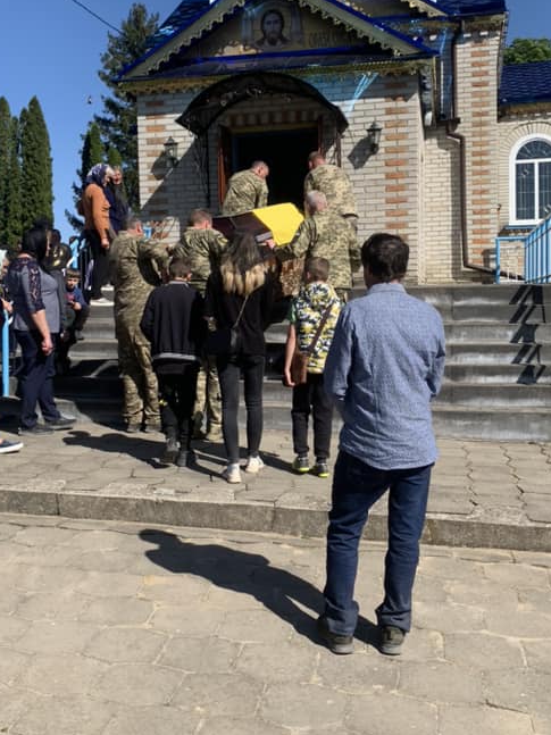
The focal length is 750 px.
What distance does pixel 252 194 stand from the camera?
8.77 m

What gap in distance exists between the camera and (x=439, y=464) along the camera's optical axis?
6.23 m

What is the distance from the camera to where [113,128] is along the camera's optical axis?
42.9 m

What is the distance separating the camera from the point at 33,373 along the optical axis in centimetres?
703

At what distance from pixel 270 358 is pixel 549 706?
575 centimetres

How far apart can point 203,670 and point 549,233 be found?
8.43 m

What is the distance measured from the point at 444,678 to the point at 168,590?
1.48 metres

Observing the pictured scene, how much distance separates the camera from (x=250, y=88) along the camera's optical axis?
12447 mm

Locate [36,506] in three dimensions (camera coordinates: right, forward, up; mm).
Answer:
(-1670, 5227, -968)

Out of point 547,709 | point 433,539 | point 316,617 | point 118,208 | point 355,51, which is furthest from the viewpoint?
point 355,51

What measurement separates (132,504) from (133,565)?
0.84 m

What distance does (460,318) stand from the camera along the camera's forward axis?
910 cm

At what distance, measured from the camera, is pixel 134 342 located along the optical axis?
7.13m

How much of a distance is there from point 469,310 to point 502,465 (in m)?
3.24

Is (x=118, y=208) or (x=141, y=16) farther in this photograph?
(x=141, y=16)

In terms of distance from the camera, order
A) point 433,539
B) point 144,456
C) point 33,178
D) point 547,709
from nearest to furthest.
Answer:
1. point 547,709
2. point 433,539
3. point 144,456
4. point 33,178

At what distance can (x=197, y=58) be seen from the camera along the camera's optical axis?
1330 cm

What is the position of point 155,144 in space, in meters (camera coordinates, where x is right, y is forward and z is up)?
(-2.20, 13.51, 4.07)

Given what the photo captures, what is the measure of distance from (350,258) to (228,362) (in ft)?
7.79

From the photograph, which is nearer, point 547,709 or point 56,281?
point 547,709

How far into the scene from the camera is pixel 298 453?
591 cm

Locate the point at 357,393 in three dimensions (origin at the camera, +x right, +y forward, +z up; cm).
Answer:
(36, 336, -11)

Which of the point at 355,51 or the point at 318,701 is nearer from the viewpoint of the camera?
the point at 318,701
